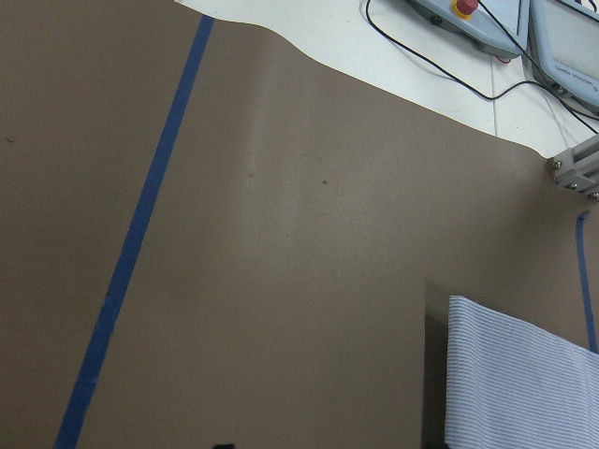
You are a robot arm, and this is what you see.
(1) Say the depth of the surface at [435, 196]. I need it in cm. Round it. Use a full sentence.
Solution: The distance between the lens and the surface at [435, 196] is 38 centimeters.
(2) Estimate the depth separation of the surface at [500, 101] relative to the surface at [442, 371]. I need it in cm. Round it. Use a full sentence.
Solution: Along the viewing axis, the surface at [500, 101] lies beyond the surface at [442, 371] by 32 centimeters.
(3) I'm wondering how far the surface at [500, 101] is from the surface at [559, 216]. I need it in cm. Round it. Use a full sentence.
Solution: The distance of the surface at [559, 216] from the surface at [500, 101] is about 28 centimeters.
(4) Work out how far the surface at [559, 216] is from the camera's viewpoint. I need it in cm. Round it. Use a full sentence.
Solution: From the lens, the surface at [559, 216] is about 43 centimeters away.
